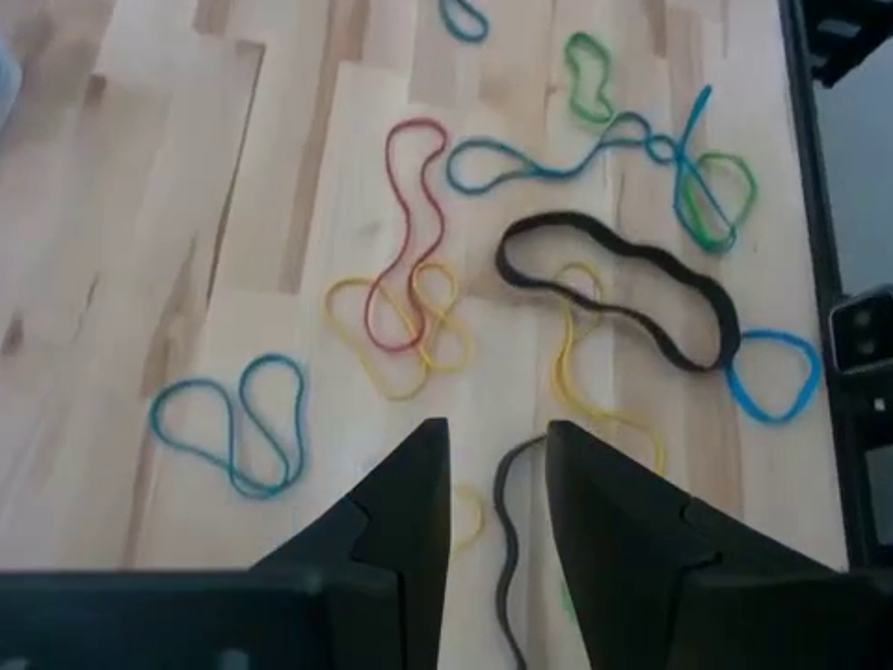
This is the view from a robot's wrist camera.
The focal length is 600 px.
tool tip to the black strip at <555, 220> ... 26.7 centimetres.
